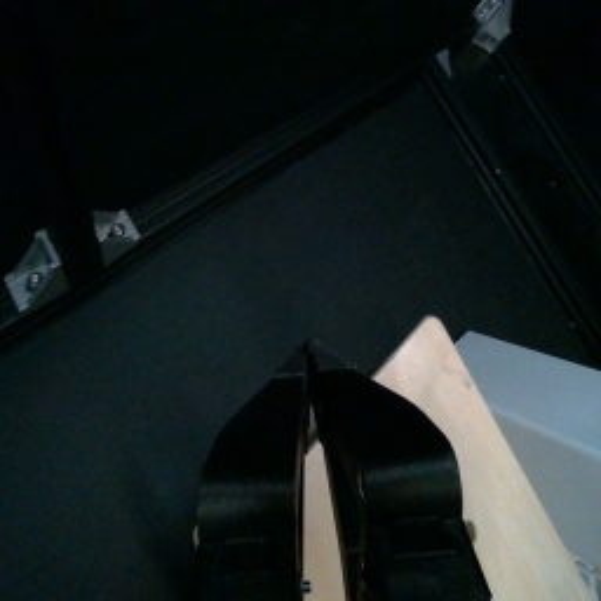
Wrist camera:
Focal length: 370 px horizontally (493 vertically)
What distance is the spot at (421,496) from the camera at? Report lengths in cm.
~7.1 centimetres

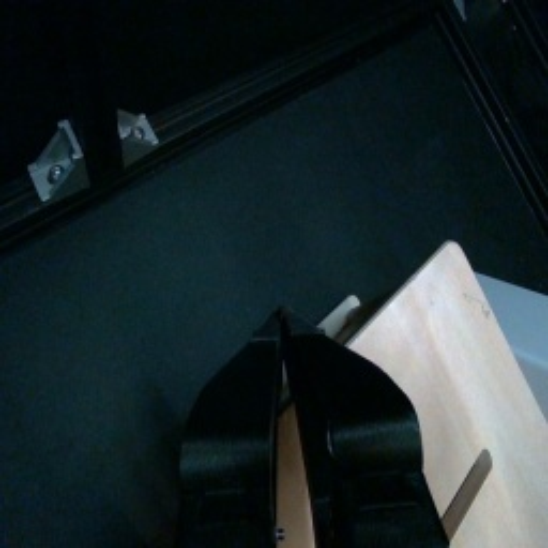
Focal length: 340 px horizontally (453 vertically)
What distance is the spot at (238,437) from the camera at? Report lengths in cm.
~7.1 centimetres

